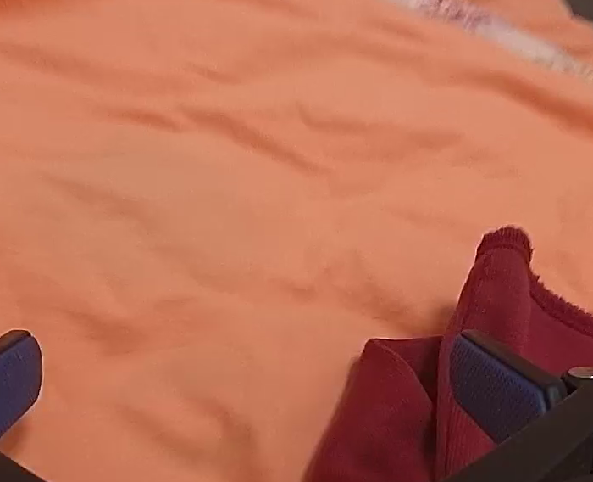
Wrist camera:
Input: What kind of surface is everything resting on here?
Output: A wrinkled fabric sheet
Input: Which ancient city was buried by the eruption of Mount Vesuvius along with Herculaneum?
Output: Pompeii
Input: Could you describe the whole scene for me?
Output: A wrinkled orange sheet fills most of the view, with a pale patterned strip near the top right corner. A dark red piece of fabric lies bunched up at the lower right. Two gripper fingers with blue pads reach in from the left and right edges.
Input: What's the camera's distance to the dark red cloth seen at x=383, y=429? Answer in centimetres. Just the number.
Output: 19.6
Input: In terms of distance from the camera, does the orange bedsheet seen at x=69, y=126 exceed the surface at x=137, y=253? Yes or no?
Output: yes
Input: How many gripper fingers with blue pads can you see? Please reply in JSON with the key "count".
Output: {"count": 2}
